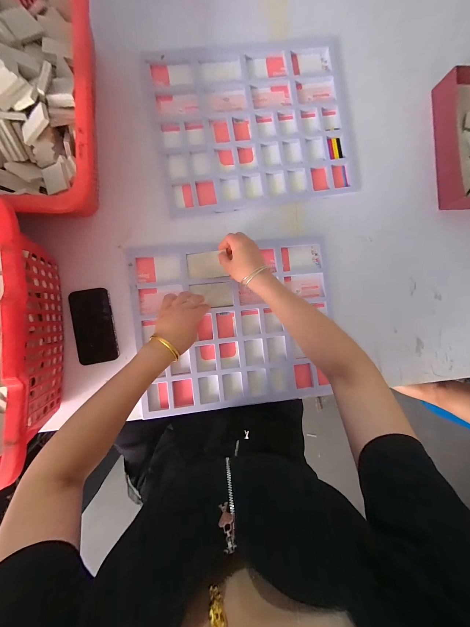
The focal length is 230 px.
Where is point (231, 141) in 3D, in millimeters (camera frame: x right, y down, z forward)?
(-7, -378, 508)

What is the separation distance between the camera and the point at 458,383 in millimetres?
883

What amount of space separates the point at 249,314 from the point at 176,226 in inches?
9.71

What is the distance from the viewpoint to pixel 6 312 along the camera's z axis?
11.24 inches

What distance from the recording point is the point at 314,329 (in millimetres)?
357

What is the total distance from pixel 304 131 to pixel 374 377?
53.9 cm

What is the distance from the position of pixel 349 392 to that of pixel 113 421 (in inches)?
13.34

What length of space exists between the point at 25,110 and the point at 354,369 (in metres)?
0.61

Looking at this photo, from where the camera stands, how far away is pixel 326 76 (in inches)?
20.77

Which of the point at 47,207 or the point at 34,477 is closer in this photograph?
the point at 34,477

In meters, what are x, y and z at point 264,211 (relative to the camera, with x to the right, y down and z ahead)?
(0.066, -0.227, 0.511)

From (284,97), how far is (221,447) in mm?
756

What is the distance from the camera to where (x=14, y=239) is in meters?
0.30

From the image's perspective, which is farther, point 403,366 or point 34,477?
point 403,366

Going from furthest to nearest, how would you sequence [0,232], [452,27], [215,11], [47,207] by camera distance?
[452,27], [215,11], [47,207], [0,232]

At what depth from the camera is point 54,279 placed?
1.436 ft

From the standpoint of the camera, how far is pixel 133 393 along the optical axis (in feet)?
1.16

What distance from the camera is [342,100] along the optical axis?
52.4 cm

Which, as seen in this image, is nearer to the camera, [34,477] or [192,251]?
[34,477]

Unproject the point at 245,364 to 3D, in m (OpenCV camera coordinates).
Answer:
(0.022, 0.109, 0.495)

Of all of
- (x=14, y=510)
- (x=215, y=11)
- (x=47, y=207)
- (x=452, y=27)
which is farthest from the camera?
(x=452, y=27)

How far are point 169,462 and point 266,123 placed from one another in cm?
72.6

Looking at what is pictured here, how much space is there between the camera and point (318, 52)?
53.2 centimetres
